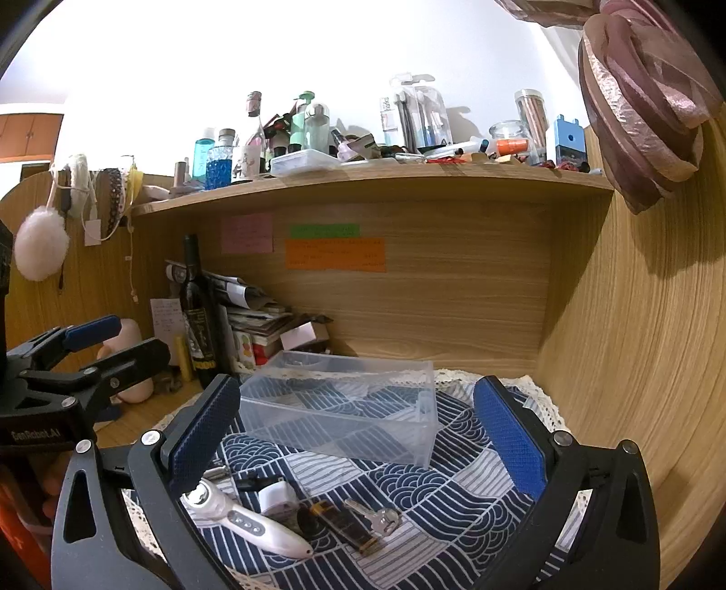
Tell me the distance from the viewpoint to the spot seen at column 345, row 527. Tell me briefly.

Approximately 21.1 cm.

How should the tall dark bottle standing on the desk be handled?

Grip it firmly around the body and keep it upright so it doesn't tip over.

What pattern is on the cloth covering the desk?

Navy and white patchwork of waves and stripes

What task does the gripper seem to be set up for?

It seems to be set up to pick up the small items on the cloth and put them in the clear plastic bin.

